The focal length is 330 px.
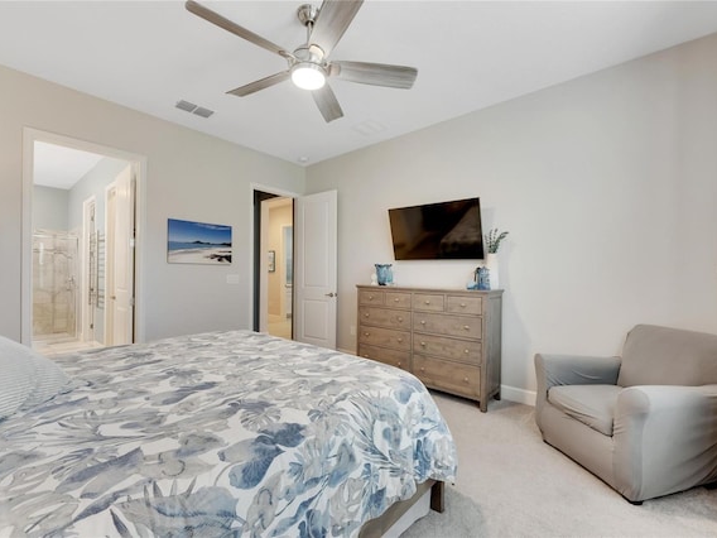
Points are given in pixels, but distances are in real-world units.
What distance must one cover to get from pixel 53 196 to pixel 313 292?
570cm

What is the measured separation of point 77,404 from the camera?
3.83ft

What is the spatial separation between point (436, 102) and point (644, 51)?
1.56m

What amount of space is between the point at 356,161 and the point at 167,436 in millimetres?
4012

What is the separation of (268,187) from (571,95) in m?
3.55

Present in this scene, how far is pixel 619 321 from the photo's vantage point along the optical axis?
2577 millimetres

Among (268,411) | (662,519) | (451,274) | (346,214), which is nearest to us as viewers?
(268,411)

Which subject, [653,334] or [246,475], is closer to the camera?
[246,475]

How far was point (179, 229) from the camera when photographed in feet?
11.8

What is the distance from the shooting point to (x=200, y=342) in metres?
2.16

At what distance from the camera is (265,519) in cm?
85

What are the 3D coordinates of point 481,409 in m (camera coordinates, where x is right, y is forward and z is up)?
(1.08, 2.84, -1.23)

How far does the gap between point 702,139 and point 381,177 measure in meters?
2.84

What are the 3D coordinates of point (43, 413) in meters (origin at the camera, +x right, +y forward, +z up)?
(-1.04, 1.09, -0.48)

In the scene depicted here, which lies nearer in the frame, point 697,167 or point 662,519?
point 662,519

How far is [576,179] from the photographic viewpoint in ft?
9.11

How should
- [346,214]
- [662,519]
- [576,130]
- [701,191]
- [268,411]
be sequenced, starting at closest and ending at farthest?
[268,411]
[662,519]
[701,191]
[576,130]
[346,214]

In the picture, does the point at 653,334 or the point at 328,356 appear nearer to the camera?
the point at 328,356

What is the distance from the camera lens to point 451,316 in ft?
9.98

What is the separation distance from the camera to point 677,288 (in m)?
2.34

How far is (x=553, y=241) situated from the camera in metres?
2.88

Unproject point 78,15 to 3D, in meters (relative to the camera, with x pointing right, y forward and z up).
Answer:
(-1.78, 2.09, 1.62)

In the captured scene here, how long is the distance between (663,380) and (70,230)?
8.78 m
